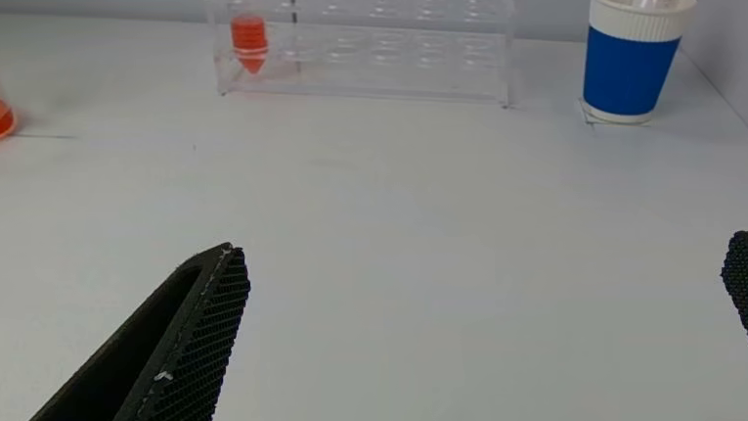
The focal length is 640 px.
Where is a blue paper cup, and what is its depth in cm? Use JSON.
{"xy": [634, 34], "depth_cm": 45.4}
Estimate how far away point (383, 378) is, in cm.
28.4
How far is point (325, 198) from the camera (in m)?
0.40
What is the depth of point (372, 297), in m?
0.33
